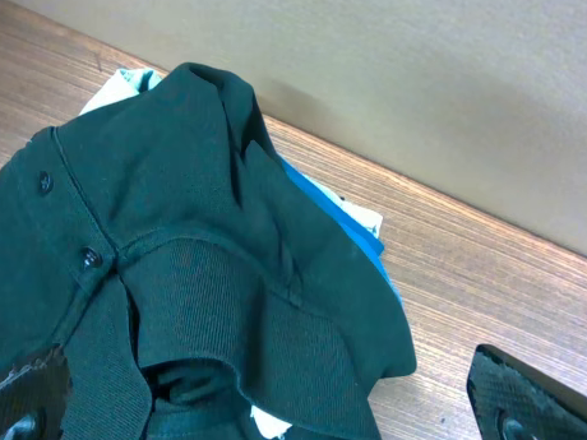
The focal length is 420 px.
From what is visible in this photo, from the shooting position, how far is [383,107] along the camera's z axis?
13.95 inches

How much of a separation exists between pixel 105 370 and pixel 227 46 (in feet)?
0.93

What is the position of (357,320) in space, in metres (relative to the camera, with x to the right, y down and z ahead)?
(0.036, 0.057, 0.238)

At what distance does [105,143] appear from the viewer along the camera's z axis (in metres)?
0.21

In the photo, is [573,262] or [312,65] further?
[573,262]

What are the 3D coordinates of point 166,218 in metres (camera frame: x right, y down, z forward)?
(-0.062, -0.001, 0.198)

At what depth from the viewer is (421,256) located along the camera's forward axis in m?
0.40

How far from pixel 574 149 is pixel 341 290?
0.22 meters

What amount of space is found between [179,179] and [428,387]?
282 mm

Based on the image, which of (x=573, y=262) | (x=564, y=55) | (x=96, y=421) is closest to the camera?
(x=96, y=421)

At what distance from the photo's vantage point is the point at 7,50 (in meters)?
0.41

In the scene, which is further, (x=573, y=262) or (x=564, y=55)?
(x=573, y=262)

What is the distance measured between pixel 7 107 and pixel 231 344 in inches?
14.50

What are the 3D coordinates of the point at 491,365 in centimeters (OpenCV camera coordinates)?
(4.1, 3.0, 8.8)

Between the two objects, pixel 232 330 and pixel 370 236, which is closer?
pixel 232 330

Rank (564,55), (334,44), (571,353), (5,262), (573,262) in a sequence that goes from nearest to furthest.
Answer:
1. (5,262)
2. (564,55)
3. (334,44)
4. (571,353)
5. (573,262)

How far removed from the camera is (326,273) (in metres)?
0.23

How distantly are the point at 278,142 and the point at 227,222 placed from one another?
230mm

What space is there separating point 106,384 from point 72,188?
0.10 m

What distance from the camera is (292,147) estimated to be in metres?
0.42

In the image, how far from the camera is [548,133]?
0.31 m

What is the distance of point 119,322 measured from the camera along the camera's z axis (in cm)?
19.2

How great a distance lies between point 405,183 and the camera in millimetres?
425
